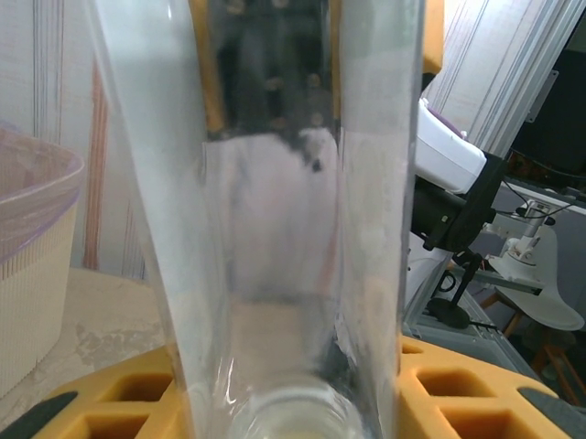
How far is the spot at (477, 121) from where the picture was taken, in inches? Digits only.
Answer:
28.1
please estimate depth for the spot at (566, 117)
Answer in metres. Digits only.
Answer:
0.767
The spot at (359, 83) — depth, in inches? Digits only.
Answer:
2.9
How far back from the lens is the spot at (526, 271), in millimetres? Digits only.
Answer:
1240
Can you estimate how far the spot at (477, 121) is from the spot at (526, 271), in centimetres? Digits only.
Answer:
79.2
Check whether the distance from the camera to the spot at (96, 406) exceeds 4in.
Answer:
no
